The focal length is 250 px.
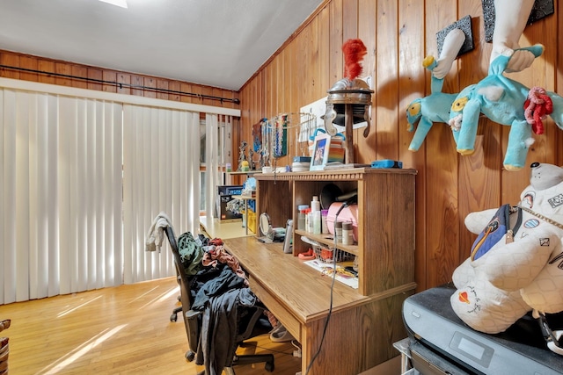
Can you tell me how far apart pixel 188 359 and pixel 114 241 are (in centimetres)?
175

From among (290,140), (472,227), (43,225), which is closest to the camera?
(472,227)

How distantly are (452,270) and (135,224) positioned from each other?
2.97 m

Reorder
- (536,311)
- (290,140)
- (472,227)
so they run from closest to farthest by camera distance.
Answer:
1. (536,311)
2. (472,227)
3. (290,140)

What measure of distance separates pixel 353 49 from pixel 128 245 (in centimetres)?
293

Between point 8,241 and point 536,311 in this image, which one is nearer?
point 536,311

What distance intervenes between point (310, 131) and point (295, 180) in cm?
57

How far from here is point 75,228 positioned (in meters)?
2.57

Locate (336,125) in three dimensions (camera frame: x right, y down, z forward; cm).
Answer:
(31, -35, 139)

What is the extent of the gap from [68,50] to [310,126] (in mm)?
2450

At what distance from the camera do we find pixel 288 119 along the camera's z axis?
2008 millimetres

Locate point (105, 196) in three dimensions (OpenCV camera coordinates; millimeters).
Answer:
(-1917, 96, 2674)

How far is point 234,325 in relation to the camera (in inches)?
49.1

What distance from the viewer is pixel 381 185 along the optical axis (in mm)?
948

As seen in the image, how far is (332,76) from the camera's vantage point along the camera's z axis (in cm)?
158

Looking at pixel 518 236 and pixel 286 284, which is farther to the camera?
pixel 286 284

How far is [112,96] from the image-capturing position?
2631mm

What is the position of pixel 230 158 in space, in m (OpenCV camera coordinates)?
(-0.70, -0.40, 3.35)

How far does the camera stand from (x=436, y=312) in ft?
2.27

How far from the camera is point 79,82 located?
8.58ft

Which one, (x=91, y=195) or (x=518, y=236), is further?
(x=91, y=195)

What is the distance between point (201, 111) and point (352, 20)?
2.15 metres

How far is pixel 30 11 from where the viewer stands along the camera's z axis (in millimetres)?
1781
